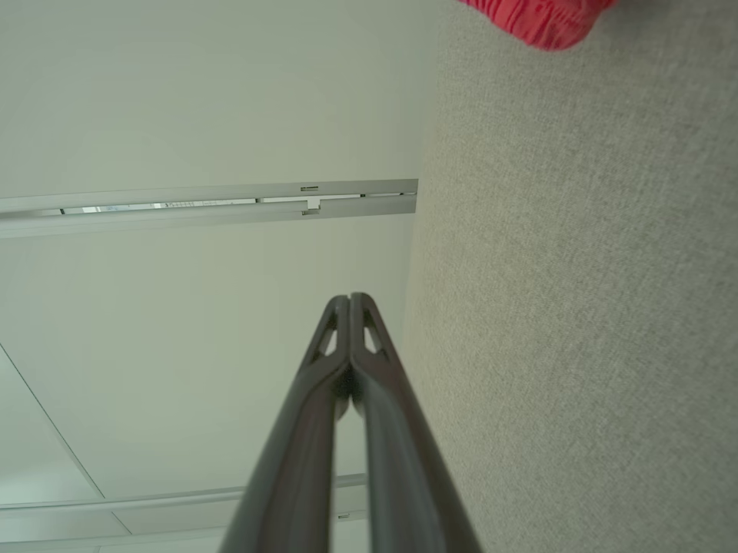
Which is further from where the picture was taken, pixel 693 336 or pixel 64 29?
pixel 64 29

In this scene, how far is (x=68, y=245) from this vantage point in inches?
27.03

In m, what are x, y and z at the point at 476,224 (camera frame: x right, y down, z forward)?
(0.075, -0.037, 0.277)

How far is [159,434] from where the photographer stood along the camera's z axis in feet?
3.26

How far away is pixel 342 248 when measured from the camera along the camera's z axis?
82.5 centimetres

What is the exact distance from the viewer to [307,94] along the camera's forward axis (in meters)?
0.66

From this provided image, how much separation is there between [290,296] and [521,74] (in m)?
0.71

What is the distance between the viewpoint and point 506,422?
24.9 centimetres

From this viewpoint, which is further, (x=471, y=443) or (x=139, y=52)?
(x=139, y=52)

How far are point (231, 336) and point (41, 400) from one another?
518mm

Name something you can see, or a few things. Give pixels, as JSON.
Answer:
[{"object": "garment", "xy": [536, 18]}]

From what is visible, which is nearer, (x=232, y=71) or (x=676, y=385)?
(x=676, y=385)

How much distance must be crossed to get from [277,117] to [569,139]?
59.1 cm

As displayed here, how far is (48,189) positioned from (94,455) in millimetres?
778

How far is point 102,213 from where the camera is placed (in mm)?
670

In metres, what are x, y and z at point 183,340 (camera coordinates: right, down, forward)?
(-0.434, 0.151, 0.855)

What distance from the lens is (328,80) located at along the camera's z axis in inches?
25.78

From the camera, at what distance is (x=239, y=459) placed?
111.5 centimetres
